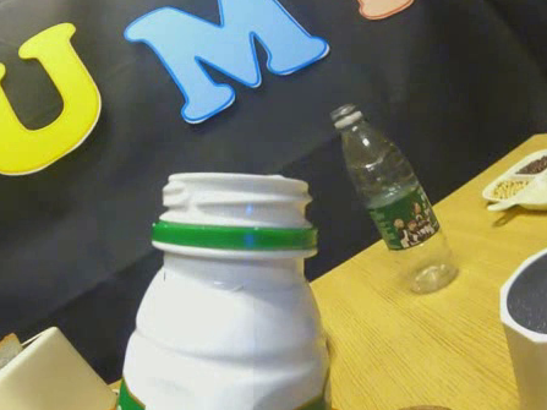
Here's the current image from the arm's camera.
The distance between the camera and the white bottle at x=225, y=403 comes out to 7.5 centimetres.
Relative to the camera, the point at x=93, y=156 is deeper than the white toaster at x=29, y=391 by 39.4 centimetres.
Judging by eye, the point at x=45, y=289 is 67.0 centimetres from the camera.
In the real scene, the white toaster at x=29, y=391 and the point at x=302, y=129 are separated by 67.0 centimetres, point to point.
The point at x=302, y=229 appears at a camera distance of 9.5 centimetres.
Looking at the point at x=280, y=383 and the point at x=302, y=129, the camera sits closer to the point at x=280, y=383.
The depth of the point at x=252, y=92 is 75.9 centimetres.
